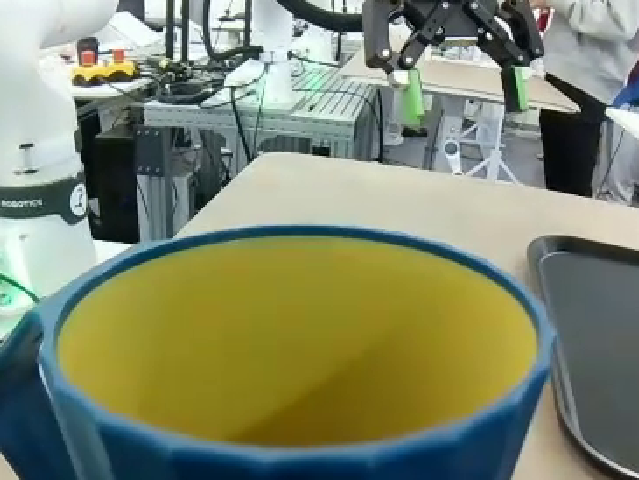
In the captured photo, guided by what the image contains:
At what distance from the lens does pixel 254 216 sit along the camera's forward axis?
2.067 feet

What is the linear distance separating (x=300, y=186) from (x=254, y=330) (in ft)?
1.96

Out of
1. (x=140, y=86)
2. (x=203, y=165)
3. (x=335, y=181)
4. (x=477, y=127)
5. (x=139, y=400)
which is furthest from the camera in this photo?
(x=477, y=127)

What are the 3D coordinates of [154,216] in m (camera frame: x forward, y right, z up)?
(2.005, -0.531, 0.083)

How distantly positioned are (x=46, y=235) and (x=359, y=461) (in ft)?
2.21

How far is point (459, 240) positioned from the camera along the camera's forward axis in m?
0.61

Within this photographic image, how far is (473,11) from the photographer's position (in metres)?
0.48

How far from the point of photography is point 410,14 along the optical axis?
0.48 metres

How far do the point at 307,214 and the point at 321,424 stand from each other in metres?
0.52

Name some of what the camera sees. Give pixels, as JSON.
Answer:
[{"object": "handle", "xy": [18, 426]}]

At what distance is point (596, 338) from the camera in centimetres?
45.2

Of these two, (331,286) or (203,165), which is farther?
(203,165)

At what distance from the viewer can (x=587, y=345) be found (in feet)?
1.46

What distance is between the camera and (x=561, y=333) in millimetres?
459

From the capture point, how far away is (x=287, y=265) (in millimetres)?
123

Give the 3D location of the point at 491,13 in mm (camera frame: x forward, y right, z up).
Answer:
(482, 138, 187)

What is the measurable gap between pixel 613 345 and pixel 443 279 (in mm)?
398
